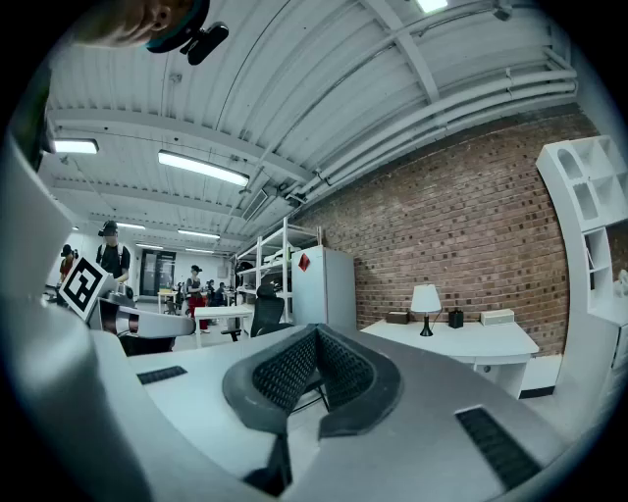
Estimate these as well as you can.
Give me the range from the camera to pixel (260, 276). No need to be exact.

About 2.5 m.

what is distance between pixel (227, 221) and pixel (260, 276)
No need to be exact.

About 2.4 m.

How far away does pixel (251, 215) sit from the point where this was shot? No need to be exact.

About 3.0 m.

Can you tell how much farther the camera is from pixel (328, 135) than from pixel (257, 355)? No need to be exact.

About 1.5 m.

